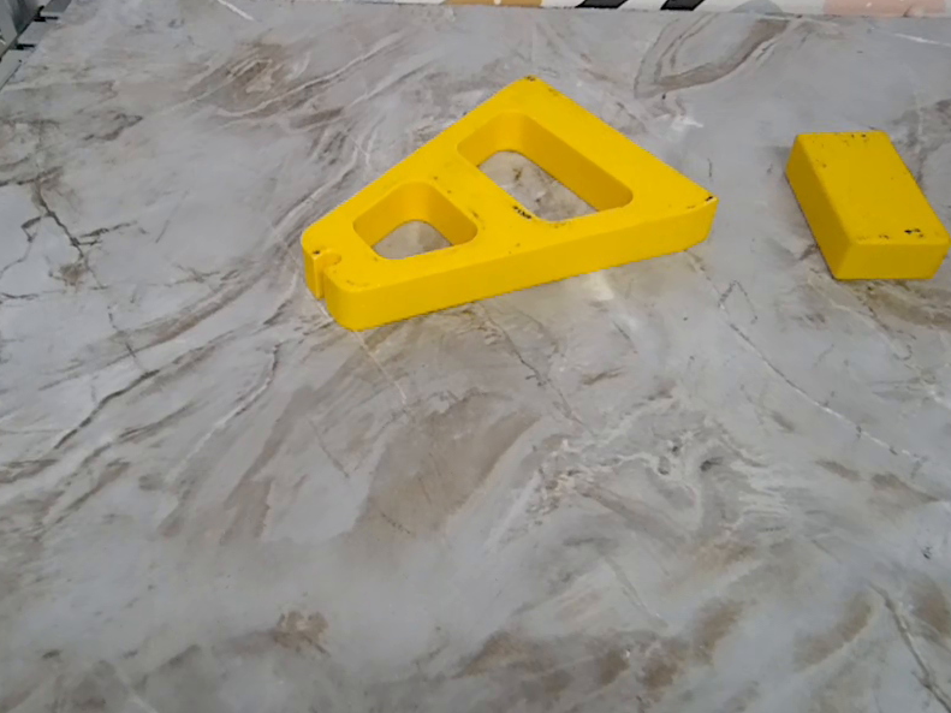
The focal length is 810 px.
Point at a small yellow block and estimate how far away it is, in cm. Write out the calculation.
Location: (879, 231)
Edges: (814, 234), (914, 180)
Size in pixels = √((914 − 814)² + (234 − 180)²) = 114 px
Physical size ≈ 3.6 cm
Depth = focal length × physical size ÷ size in pixels = 810 × 3.6 ÷ 114 = 25.6 cm
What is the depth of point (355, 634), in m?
0.19
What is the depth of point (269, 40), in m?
0.38
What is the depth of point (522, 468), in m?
0.22
